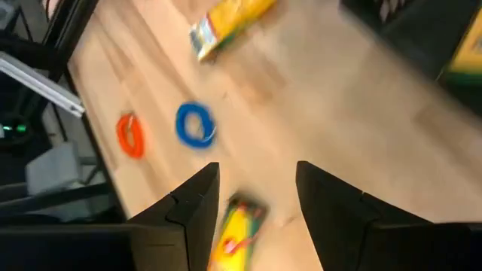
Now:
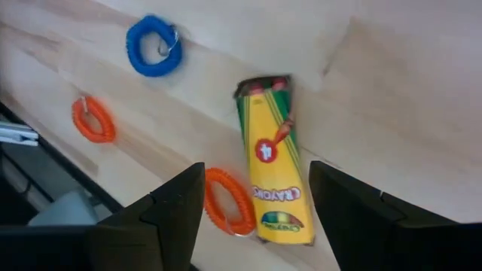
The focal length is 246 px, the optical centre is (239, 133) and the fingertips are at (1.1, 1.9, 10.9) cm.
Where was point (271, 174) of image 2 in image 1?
[225, 263]
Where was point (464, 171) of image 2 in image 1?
out of view
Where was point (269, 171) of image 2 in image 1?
[225, 260]
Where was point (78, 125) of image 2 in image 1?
[118, 131]
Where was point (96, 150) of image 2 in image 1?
[123, 155]
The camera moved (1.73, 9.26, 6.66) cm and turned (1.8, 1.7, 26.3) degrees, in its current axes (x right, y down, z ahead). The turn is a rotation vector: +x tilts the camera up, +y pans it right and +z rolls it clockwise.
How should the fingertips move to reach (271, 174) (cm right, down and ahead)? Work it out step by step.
In image 1: (225, 263)
Lens distortion: small
Without the rotation = (225, 263) rotated by (-1.8, -1.7, -26.3) degrees = (279, 267)
Shift in y = 267 - 174 = 93 px
Pixels from centre = 267 - 133 = 134 px
Depth = (focal length * move down - pixels from centre * move ahead) / shift = (246 * 9.26 - 134 * 6.66) / 93 = (2277.96 - 892.44) / 93 = 1385.52 / 93 = 14.9 cm
Right of the camera = (x - centre x) * depth / focal length = (271 - 239) * 14.9 / 246 = 1.9 cm
Down from the camera = (y - centre y) * depth / focal length = (174 - 133) * 14.9 / 246 = 2.5 cm
From the fingertips = (right, down, depth) - fingertips = (1.9, 2.5, 14.9) - (1.1, 1.9, 10.9) = (0.8, 0.6, 4.0) cm
Would the fingertips close on that exact spot? no
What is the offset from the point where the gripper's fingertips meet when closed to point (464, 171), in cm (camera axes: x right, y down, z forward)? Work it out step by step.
In image 1: out of view, so can't triangulate
Estimated depth ≈ 11.8 cm
Right of the camera = (x - centre x) * depth / focal length = (464 - 239) * 11.8 / 246 = 10.8 cm
Down from the camera = (y - centre y) * depth / focal length = (171 - 133) * 11.8 / 246 = 1.8 cm
From the fingertips = (right, down, depth) - fingertips = (10.8, 1.8, 11.8) - (1.1, 1.9, 10.9) = (9.7, -0.1, 0.9) cm
Would the fingertips close on that exact spot? no
